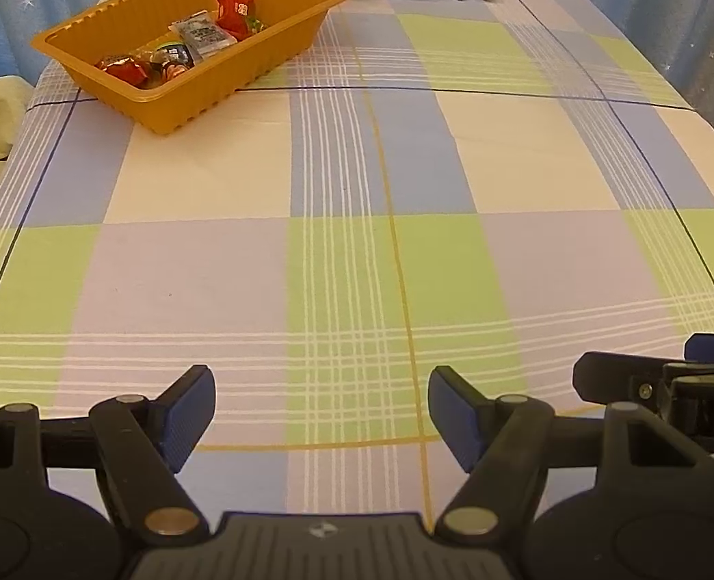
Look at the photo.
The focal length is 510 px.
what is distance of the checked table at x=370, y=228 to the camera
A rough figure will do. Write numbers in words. Thirty-eight centimetres.
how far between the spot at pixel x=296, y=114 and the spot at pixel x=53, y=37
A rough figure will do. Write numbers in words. Twenty-seven centimetres.
